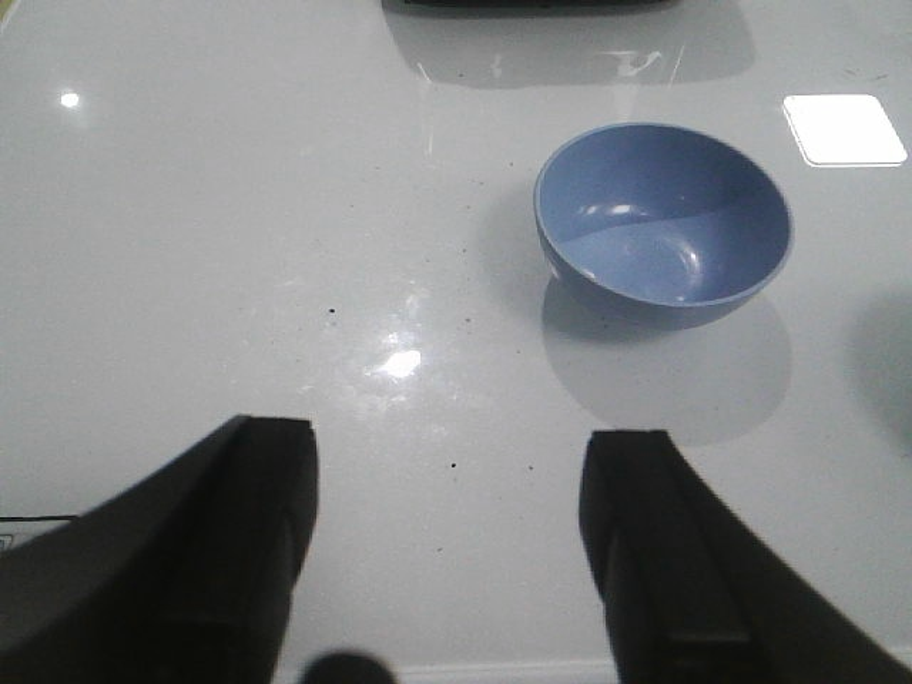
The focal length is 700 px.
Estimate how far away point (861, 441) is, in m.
0.353
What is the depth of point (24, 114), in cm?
50.0
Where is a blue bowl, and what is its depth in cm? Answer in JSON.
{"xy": [666, 228], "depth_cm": 43.0}
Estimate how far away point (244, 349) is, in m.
0.384
